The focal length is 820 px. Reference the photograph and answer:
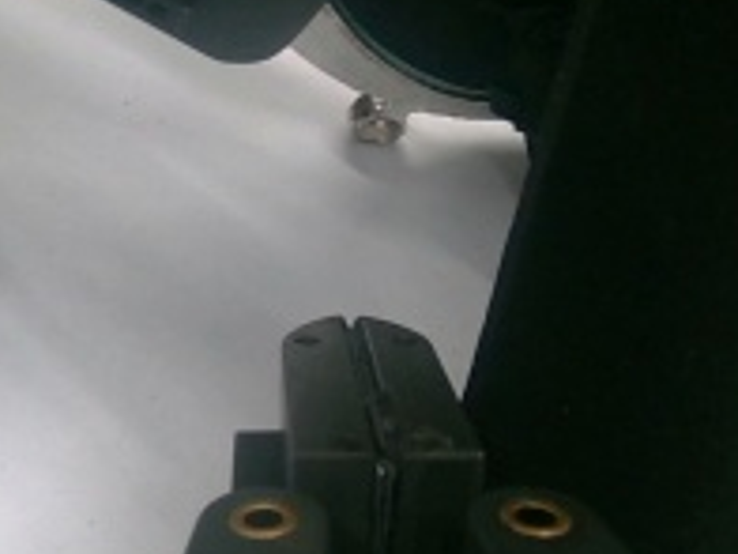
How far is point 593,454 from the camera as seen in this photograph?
0.314 feet

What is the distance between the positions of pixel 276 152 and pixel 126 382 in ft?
0.207

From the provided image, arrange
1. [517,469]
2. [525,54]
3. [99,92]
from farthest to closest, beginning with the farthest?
[99,92]
[525,54]
[517,469]

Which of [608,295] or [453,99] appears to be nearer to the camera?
[608,295]

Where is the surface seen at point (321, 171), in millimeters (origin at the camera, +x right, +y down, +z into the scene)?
(-10, -22, 173)

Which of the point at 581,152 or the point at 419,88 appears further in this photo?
the point at 419,88

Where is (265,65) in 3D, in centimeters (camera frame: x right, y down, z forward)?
(-2.5, -4.9, 19.5)

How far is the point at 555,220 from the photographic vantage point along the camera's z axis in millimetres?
110

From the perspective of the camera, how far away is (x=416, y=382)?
8.5 cm

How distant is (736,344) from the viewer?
11.2 cm

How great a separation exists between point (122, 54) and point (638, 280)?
136mm

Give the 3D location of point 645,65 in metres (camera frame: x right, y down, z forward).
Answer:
(0.035, -0.026, 0.110)

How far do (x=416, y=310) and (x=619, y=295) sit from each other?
0.155 ft

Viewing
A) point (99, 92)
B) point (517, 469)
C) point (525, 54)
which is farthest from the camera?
point (99, 92)

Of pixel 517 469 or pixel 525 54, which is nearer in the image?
pixel 517 469

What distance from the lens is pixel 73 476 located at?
12.4cm

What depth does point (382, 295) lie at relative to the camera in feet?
0.503

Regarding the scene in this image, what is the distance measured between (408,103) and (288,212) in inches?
1.24

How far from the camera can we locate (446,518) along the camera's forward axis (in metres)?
0.073

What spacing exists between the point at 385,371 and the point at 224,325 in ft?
0.213

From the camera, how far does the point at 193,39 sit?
122 mm

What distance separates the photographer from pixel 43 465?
0.125 m

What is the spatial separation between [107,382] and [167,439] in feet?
0.052
